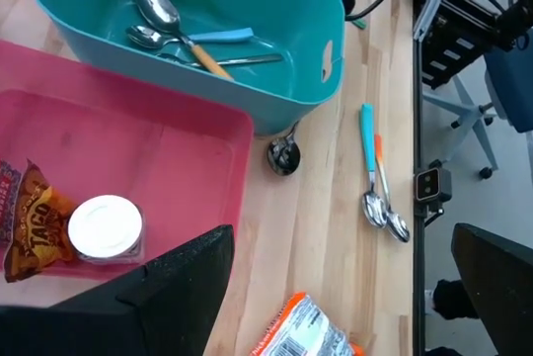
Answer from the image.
### right or left: where does the taco packet have to go to get to the white-lidded jar?
[a] right
[b] left
a

### Would going 17 centimetres forward leave the gripper's fingertips short of the taco packet?
[a] No
[b] Yes
a

### Would a 20 centimetres forward shift leave the gripper's fingertips short of the white-lidded jar?
[a] Yes
[b] No
b

